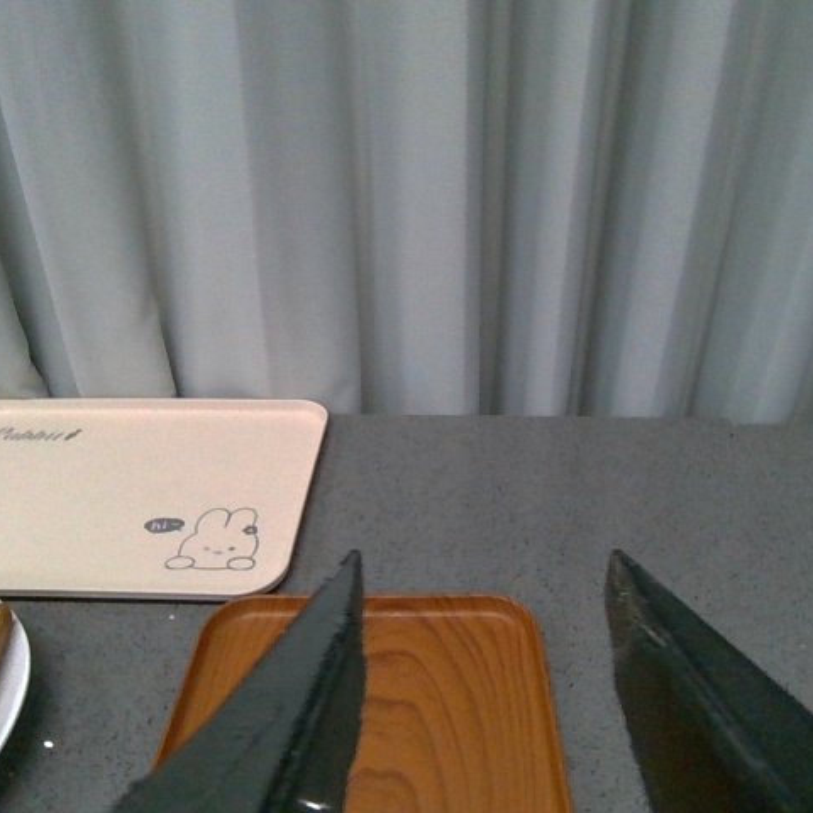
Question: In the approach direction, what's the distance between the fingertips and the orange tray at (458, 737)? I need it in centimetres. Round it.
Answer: 16 cm.

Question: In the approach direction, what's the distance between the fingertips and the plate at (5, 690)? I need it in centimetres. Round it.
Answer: 17 cm.

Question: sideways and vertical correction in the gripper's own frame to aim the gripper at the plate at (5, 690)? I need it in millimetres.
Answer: 240 mm left, 254 mm down.

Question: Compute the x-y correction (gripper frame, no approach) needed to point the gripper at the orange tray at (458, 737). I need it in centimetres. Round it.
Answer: 2 cm right, 27 cm down.

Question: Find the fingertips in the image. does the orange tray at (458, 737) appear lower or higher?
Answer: Lower.

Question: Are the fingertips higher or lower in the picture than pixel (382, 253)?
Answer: Lower.

